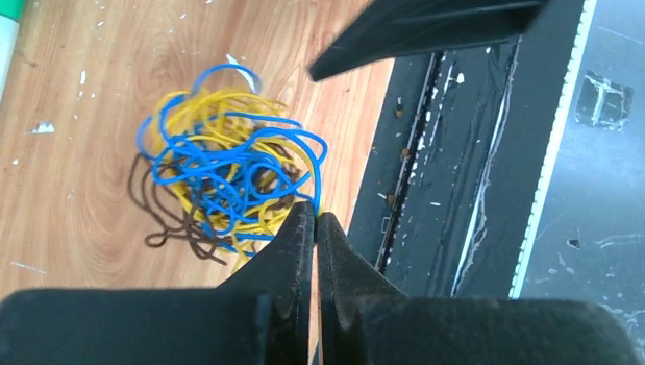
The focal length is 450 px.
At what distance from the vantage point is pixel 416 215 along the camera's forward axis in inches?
14.56

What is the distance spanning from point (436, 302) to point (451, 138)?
13.88 inches

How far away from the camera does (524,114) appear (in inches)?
15.05

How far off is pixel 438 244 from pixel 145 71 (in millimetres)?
262

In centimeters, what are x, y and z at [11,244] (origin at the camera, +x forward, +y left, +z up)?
(29.6, 20.6, -4.1)

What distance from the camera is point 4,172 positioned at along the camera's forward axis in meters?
0.290

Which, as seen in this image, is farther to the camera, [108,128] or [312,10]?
[312,10]

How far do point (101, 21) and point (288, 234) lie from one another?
260 mm

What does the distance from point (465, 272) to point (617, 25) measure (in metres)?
0.263

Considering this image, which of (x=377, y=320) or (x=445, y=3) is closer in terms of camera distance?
(x=377, y=320)

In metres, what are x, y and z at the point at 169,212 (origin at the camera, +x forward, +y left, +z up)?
(0.319, 0.109, -0.021)

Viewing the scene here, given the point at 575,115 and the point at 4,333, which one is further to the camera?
the point at 575,115

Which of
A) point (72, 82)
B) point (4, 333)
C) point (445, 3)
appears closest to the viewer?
point (4, 333)

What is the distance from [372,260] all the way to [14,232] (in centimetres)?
25.7

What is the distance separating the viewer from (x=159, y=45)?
30.7cm

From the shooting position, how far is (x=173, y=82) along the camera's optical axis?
31.2cm

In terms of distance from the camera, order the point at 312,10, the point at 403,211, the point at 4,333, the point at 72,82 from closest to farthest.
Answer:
the point at 4,333
the point at 72,82
the point at 312,10
the point at 403,211

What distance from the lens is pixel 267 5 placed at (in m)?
0.323

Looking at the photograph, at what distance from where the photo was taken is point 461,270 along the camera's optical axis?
38.0 centimetres

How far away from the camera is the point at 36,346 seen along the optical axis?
32 millimetres

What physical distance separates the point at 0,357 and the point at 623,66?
19.35 inches

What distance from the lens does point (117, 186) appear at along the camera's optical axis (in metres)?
0.309

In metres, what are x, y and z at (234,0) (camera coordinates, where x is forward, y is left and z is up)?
(0.317, 0.063, 0.131)
